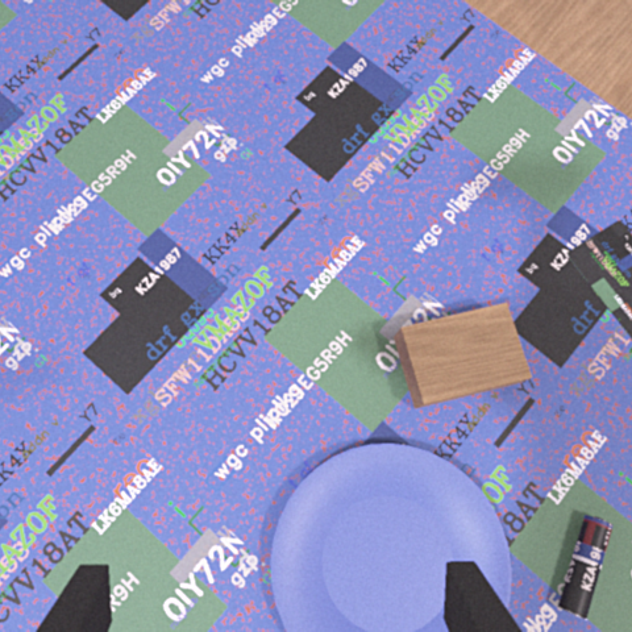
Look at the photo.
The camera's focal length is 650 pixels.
Fingertips to point 393,213: how far? -> 39.9 centimetres.
Distance of the battery located at 585,566 from the lens? -> 43.3 centimetres.
Which way is the block located at 461,356 from the gripper, left or right? -> Right.
the 3d offset from hand to the card located at 628,282 in hand frame -> 27.1 centimetres right, 2.4 centimetres up and 35.5 centimetres forward.
Looking at this frame, how far are the fingertips from the plate located at 382,543? -> 31.7 centimetres.
